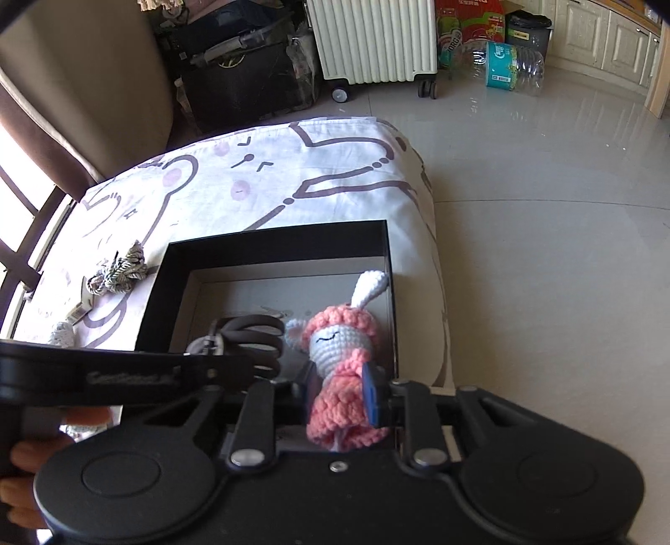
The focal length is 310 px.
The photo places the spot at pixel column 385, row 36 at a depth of 641 mm.
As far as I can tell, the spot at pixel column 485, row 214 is 524 mm from the camera.
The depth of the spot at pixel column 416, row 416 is 73 mm.
